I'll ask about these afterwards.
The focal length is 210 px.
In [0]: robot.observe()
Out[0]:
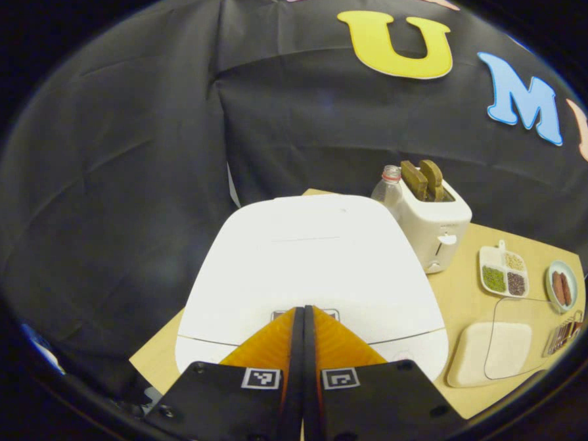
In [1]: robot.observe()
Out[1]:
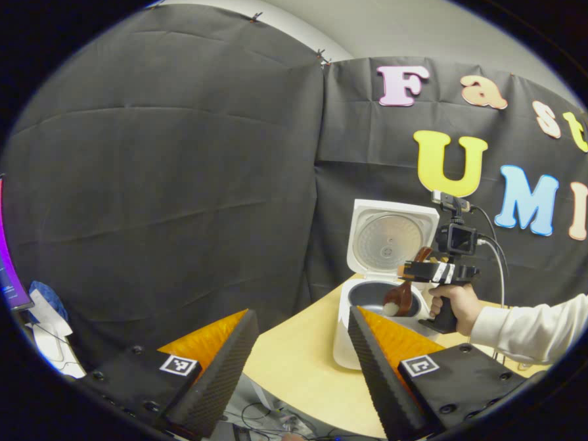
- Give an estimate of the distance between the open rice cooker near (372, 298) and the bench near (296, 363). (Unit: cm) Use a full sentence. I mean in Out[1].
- A string stretched from the open rice cooker near (372, 298) to the bench near (296, 363) would measure 34.8 centimeters.
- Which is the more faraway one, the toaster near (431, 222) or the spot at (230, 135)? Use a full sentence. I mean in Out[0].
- Between the toaster near (431, 222) and the spot at (230, 135), the more distant from the lens is the spot at (230, 135).
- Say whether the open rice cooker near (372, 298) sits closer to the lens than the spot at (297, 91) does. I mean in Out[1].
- Yes.
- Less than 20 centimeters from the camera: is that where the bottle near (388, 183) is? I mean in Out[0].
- No.
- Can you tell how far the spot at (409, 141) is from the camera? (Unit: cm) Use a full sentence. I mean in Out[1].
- From where the picture was taken, the spot at (409, 141) is about 90.1 centimeters away.
